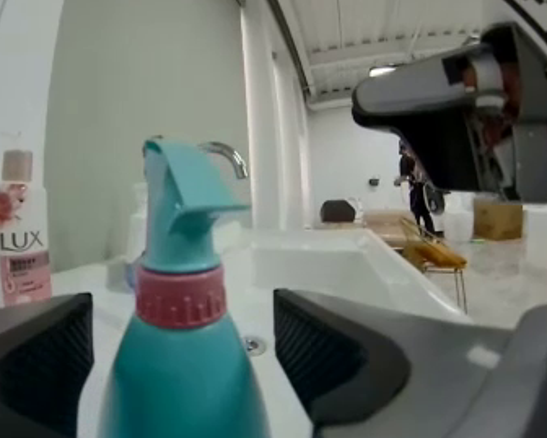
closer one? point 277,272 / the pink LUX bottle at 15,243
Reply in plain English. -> The pink LUX bottle at 15,243 is closest.
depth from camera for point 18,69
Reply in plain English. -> Maybe 161 mm.
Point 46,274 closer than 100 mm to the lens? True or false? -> false
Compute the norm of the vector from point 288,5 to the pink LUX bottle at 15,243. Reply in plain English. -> My estimate is 2673 mm.
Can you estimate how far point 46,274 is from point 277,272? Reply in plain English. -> Close to 614 mm.
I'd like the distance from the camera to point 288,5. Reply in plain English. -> It's roughly 1867 mm from the lens.
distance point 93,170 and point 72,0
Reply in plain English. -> It comes to 455 mm.
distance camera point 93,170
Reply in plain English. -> Maybe 465 mm.
